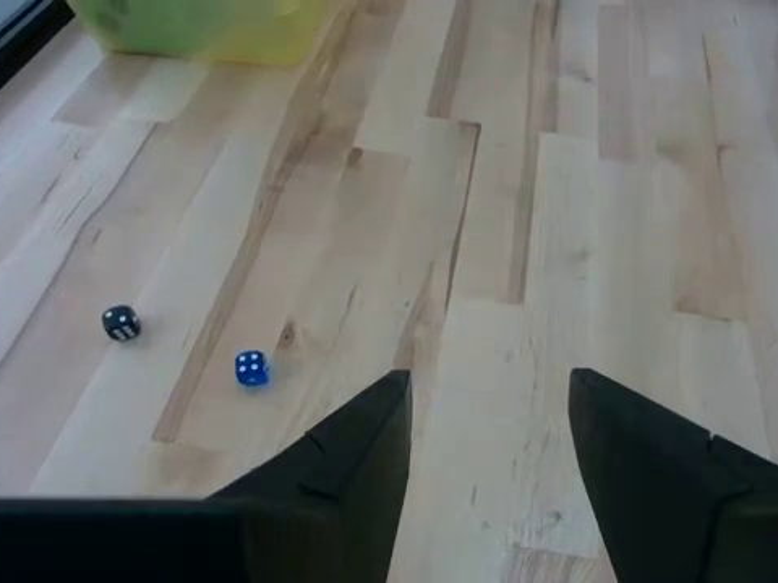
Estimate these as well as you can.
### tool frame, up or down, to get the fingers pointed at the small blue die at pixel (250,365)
Down

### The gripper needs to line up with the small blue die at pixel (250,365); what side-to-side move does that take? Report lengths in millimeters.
Left 109 mm

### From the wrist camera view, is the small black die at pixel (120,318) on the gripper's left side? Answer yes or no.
Yes

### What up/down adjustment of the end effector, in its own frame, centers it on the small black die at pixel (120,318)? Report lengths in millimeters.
Down 49 mm

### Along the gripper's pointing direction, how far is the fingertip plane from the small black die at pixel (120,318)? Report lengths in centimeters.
About 15.7 cm

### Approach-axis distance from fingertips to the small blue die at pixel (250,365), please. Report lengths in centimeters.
About 13.9 cm

